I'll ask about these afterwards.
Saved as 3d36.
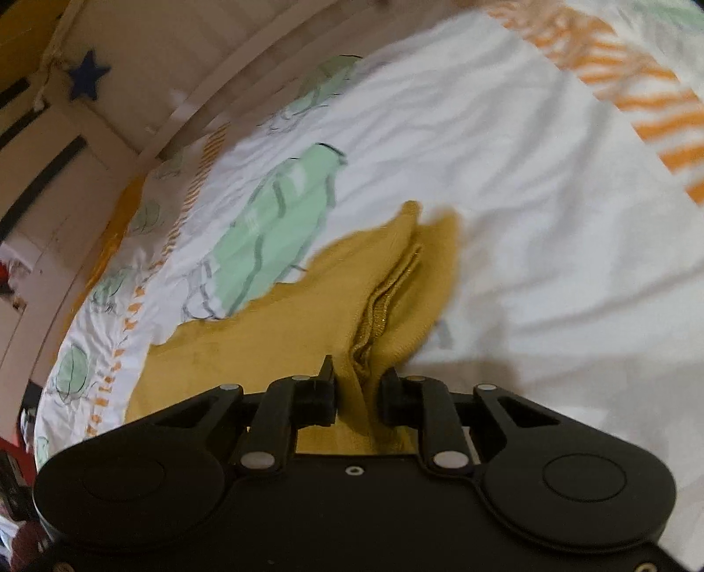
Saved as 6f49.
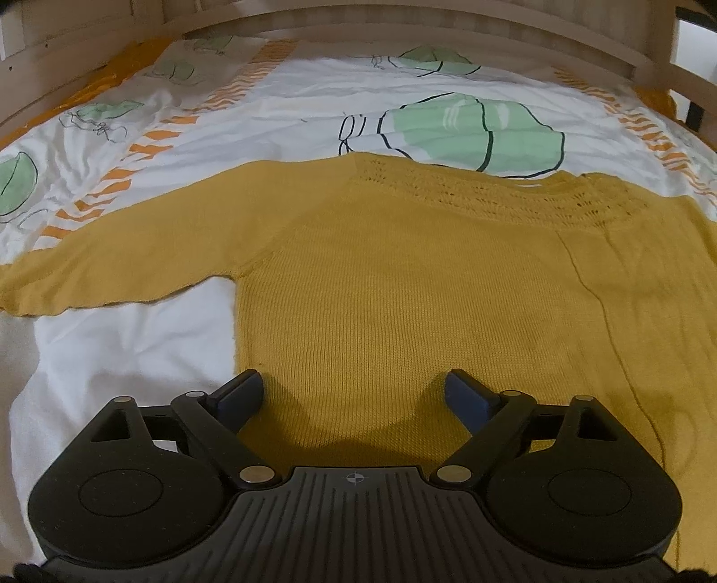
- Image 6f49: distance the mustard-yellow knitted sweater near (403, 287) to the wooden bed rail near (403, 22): 104.3 cm
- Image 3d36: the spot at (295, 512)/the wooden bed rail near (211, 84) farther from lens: the wooden bed rail near (211, 84)
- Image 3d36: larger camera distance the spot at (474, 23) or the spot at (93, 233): the spot at (93, 233)
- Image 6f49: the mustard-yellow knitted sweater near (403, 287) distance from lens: 15.7 cm
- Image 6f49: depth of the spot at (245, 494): 5.4 cm
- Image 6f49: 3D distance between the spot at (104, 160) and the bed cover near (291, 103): 27.2 cm
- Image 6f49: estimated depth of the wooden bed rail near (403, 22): 75.1 cm
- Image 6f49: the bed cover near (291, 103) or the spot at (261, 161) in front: the spot at (261, 161)
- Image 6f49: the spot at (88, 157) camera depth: 32.6 cm
